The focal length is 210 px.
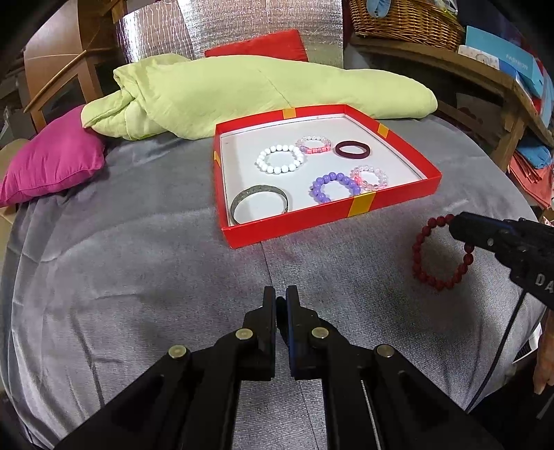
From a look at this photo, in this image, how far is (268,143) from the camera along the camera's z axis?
31.7 cm

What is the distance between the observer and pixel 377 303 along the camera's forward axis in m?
0.150

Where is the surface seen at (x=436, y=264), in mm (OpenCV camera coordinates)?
(153, 26, 161)

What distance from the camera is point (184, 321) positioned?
0.156 m

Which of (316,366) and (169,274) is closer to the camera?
(316,366)

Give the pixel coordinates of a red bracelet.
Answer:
[418, 268]

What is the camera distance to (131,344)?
0.139m

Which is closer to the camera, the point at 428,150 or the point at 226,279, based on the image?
the point at 226,279

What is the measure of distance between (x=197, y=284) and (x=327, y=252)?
119 mm

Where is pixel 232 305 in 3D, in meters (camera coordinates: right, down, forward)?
(-0.036, 0.055, 0.164)

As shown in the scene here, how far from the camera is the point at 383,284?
0.520 feet

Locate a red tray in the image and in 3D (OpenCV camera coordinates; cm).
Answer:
(398, 195), at (13.2, -4.6, 20.1)

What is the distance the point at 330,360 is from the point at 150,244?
22.7 centimetres

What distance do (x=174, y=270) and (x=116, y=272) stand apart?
84 millimetres

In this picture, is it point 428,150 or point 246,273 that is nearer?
point 246,273

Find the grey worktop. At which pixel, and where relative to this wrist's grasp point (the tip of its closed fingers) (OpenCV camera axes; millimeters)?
(138, 269), offset (-149, 0, 62)

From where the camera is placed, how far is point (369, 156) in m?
0.269

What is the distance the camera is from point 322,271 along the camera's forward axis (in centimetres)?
17.4

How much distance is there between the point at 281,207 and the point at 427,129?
44.4 cm

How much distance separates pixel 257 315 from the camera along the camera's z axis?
0.096 m
